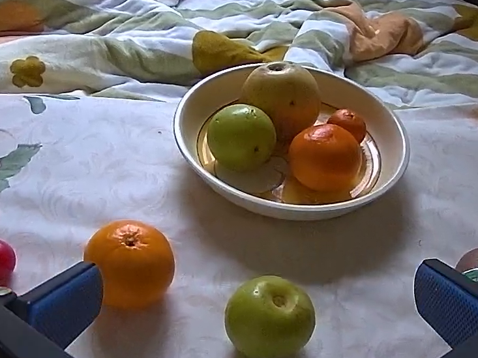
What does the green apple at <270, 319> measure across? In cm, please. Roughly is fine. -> It measures about 5 cm.
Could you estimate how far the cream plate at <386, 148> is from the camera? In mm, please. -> The cream plate at <386, 148> sits about 406 mm away.
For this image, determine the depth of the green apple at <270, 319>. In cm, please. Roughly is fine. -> Approximately 25 cm.
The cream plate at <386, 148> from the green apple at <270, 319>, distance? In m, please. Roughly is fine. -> Just about 0.21 m.
